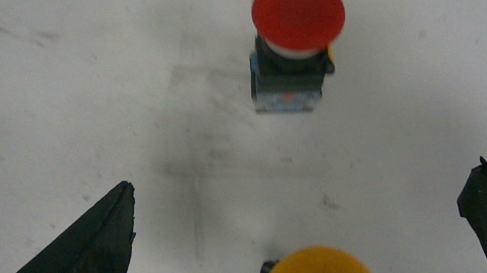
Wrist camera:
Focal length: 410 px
Measured along the approach axis, the fingertips are short of the red-capped switch at (297, 47) by 7.0 centimeters.
In the left-right direction, the red-capped switch at (297, 47) is displaced from the claw by 1.0 centimeters right.
